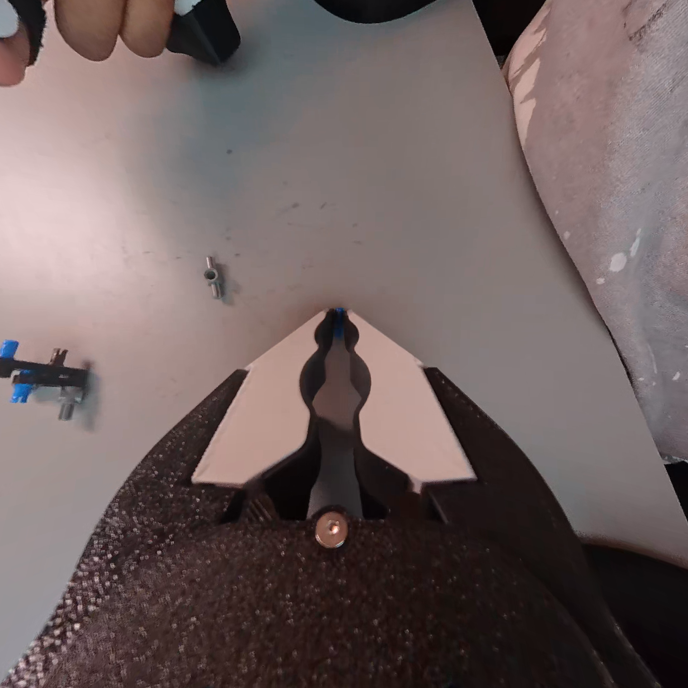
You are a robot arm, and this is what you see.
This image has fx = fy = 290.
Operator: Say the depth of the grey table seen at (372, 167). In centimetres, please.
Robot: ~17.1 centimetres
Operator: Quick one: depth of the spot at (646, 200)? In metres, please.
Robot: ~0.124 metres
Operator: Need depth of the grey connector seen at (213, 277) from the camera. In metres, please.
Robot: ~0.153 metres
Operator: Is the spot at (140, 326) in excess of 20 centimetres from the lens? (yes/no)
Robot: no
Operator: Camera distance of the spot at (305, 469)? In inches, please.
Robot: ~2.8 inches
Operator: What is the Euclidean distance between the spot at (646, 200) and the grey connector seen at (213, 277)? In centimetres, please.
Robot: ~20.3 centimetres
